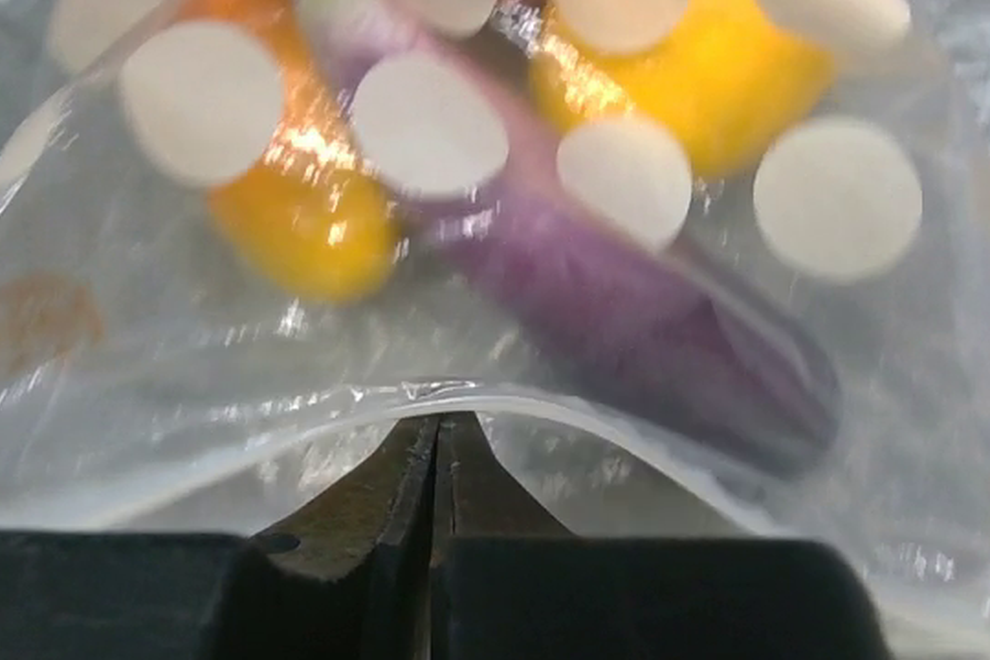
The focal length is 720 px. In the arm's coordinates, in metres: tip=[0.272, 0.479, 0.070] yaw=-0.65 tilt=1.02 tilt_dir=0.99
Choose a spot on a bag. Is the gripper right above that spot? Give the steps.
Bag: at (618, 165)
Spot straight below the gripper: (469, 418)
Offset right in the image ≈ 0.036 m
Offset up in the image ≈ 0.049 m
Image right, in the arm's axes = (cos(yaw), sin(yaw)) = (cos(-0.65), sin(-0.65)) = (0.796, -0.605)
Image up, in the arm's axes = (-sin(yaw), cos(yaw)) = (0.605, 0.796)
Move = offset right * image right + offset up * image up = 0.036 * (0.796, -0.605) + 0.049 * (0.605, 0.796) = (0.058, 0.017) m
Target = tip + move = (0.272, 0.479) + (0.058, 0.017) = (0.330, 0.496) m
Distance to move = sqrt(0.058^2 + 0.017^2) = 0.060 m
Lined up (within 0.02 m)? 0.060 >= 0.02, so no
